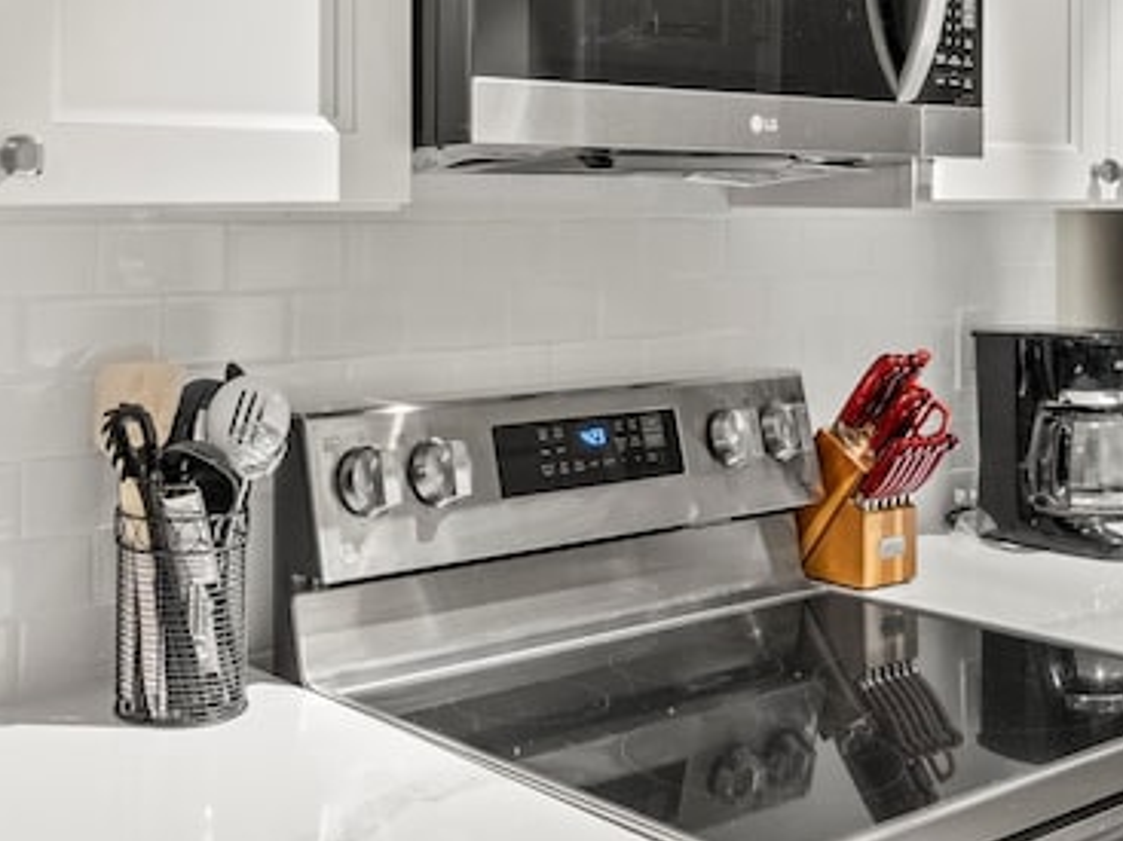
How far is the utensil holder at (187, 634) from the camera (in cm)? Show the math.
Opposite edges: (178, 517), (176, 727)
Real size: about 19.5 cm
Apparent size = sqrt((178 - 176)^2 + (727 - 517)^2) = 210 px
Focal length: about 1710 px
Depth = focal length * real size / apparent size = 1710 * 19.5 / 210 = 158.8 cm
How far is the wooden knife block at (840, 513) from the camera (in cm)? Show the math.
Opposite edges: (833, 430), (833, 586)
Real size: about 20.0 cm
Apparent size = 586 - 430 = 156 px
Depth = focal length * real size / apparent size = 1710 * 20.0 / 156 = 219.2 cm
